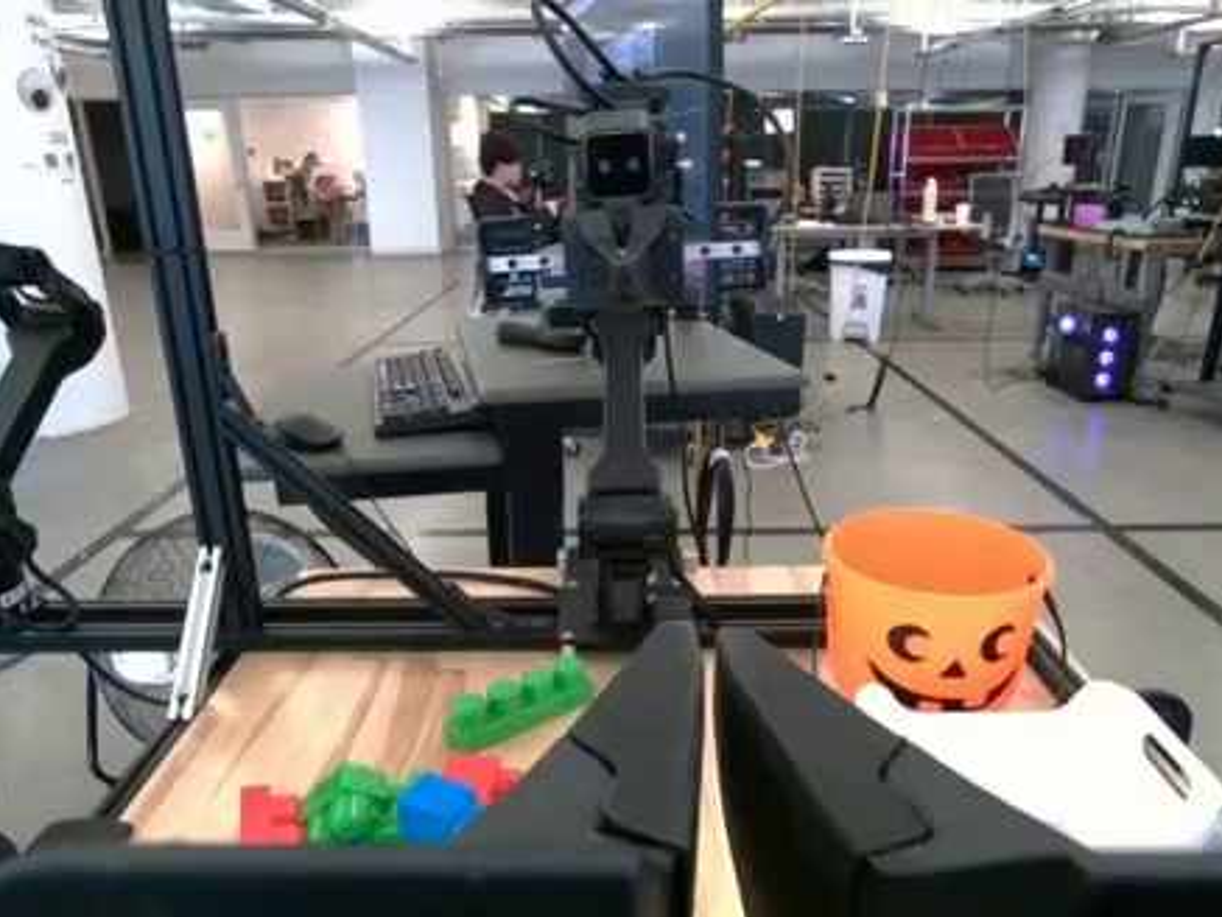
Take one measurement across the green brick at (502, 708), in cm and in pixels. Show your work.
True span ≈ 12.6 cm
Edge pixels: (446, 732), (588, 673)
Apparent span = sqrt((588 - 446)^2 + (732 - 673)^2) = 154 px
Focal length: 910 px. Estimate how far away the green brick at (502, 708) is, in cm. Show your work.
Depth = focal length * true span / apparent span = 910 * 12.6 / 154 = 74.5 cm
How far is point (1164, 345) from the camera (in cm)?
522.1
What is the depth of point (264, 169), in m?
5.54
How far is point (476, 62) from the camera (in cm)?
543.4
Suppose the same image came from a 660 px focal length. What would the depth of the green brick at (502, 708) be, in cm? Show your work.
Depth = focal length * true span / apparent span = 660 * 12.6 / 154 = 54.0 cm
